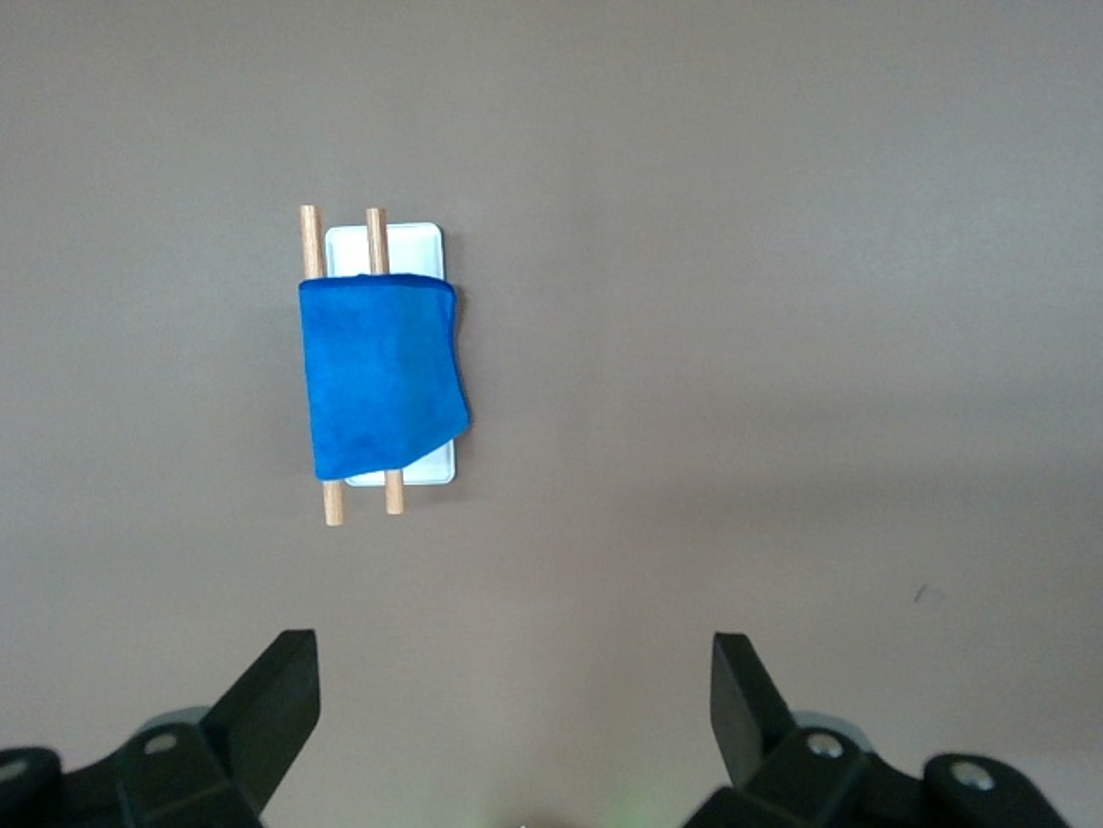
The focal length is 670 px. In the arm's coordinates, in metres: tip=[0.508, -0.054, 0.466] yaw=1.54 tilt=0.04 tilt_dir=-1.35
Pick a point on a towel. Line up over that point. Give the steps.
Towel: pixel (385, 387)
Going straight down, the gripper lands at: (564, 438)
Gap right in the image ≈ -0.136 m
Gap up in the image ≈ 0.057 m
Image right, in the arm's axes = (cos(yaw), sin(yaw)) = (cos(1.54), sin(1.54)) = (0.031, 1.000)
Image up, in the arm's axes = (-sin(yaw), cos(yaw)) = (-1.000, 0.031)
Move = gap right × image right + gap up × image up = -0.136 × (0.031, 1.000) + 0.057 × (-1.000, 0.031) = (-0.061, -0.134) m
New position = tip + move = (0.508, -0.054) + (-0.061, -0.134) = (0.447, -0.188) m
Distance to move = √((-0.061)² + (-0.134)²) = 0.147 m
Lined up before moving (within 0.02 m)? 0.147 ≥ 0.02, so no
